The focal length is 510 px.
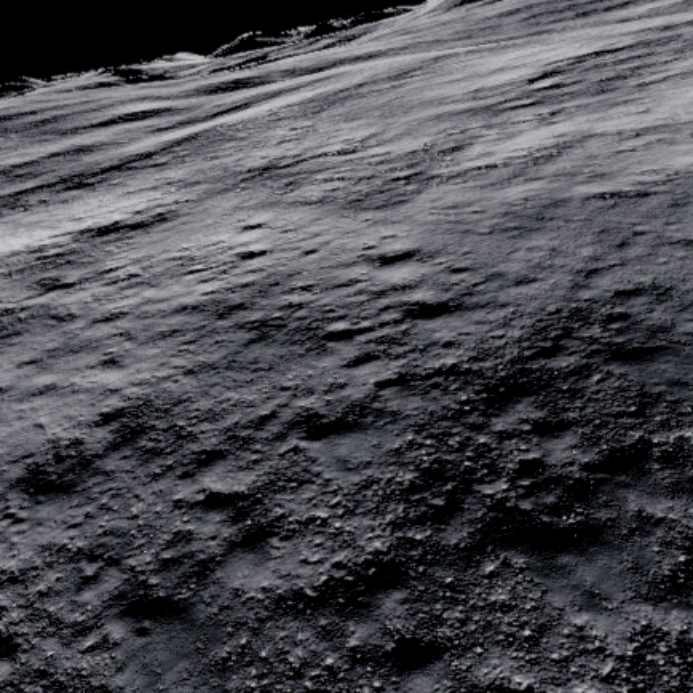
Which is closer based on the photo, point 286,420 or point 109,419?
point 286,420

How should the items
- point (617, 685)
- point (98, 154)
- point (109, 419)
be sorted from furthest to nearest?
1. point (98, 154)
2. point (109, 419)
3. point (617, 685)

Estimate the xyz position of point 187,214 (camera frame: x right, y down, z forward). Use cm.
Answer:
(-783, -650, 2434)

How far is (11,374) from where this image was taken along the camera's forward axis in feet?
46.7

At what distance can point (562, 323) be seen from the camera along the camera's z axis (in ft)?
35.4

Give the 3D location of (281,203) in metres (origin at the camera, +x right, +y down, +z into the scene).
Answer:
(-2.85, -6.24, 21.75)

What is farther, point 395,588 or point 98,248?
point 98,248

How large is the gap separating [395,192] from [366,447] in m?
12.6

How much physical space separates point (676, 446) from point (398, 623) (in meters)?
4.94

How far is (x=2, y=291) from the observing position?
2086 centimetres

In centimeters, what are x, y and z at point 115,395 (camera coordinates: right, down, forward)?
(-567, 117, 1227)

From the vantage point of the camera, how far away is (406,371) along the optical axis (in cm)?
1075

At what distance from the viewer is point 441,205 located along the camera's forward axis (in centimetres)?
1704

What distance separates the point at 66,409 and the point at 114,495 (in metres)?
3.77

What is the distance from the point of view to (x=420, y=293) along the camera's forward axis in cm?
1297

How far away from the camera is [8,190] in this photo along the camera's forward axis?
41296 millimetres

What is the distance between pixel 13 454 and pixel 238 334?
5782 mm

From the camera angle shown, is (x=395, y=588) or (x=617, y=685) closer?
(x=617, y=685)

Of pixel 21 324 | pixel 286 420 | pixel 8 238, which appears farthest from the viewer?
pixel 8 238

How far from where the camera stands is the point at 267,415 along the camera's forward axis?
1054 centimetres

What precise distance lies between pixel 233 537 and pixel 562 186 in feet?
45.4

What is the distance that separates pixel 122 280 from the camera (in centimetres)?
1879

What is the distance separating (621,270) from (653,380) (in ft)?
11.6
